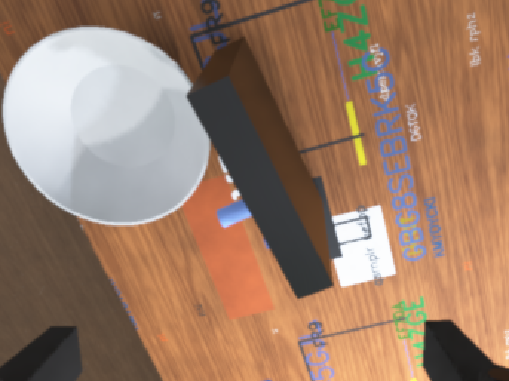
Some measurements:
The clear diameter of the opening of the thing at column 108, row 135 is 16.4 centimetres.
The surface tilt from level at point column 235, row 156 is 0°.
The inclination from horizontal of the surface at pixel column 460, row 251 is 0°.
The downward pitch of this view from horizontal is 66°.
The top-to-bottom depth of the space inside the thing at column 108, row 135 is 4.9 centimetres.
